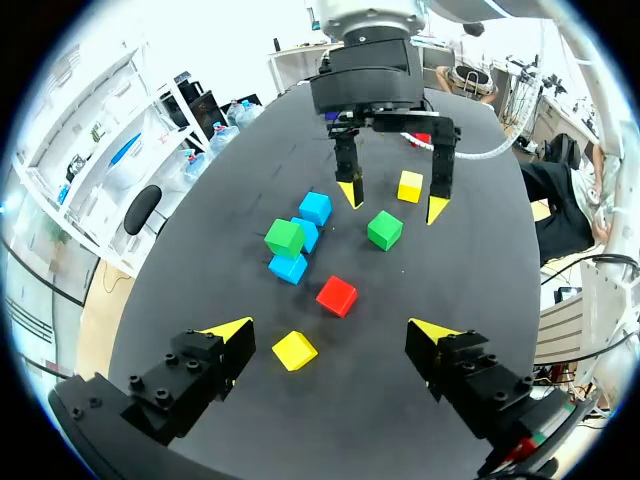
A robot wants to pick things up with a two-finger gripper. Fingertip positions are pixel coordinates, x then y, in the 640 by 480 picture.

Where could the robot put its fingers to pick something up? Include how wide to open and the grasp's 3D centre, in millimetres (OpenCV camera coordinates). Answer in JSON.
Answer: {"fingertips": [[280, 365], [317, 336]], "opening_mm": 53, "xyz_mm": [-33, 114, 201]}

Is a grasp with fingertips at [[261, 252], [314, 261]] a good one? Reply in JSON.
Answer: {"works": true}

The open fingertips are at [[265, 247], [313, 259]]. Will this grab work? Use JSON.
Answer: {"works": true}

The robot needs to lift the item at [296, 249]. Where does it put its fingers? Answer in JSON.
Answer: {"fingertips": [[268, 249], [308, 260]]}

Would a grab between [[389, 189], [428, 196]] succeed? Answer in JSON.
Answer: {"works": true}

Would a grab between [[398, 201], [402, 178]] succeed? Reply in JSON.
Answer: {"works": true}

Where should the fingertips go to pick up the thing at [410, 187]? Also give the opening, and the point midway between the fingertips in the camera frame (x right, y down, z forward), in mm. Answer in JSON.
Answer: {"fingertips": [[392, 187], [426, 195]], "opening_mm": 51, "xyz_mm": [114, -76, 279]}

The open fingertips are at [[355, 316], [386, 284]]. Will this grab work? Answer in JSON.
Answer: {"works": false, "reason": "finger_hits_object"}

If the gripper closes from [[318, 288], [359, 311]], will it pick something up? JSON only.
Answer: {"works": true}

